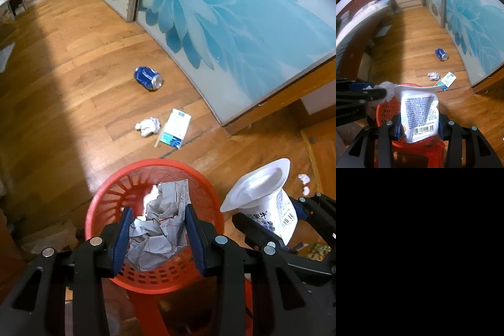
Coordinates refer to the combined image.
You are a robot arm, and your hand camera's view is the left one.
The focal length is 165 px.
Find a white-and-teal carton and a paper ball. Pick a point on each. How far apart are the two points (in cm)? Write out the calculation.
White-and-teal carton: at (174, 128), depth ≈ 57.9 cm
Paper ball: at (147, 126), depth ≈ 53.7 cm
Gap in the image plane ≈ 9.4 cm
Depth gap = 57.9 − 53.7 = 4.2 cm
Total distance = √(gap in the image plane² + depth gap²) = √(9.4² + 4.2²) = 10.3 cm
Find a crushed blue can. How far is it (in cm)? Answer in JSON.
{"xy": [149, 78], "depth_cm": 53.3}
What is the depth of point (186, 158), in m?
0.580
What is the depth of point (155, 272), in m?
0.339
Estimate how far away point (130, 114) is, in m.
0.557
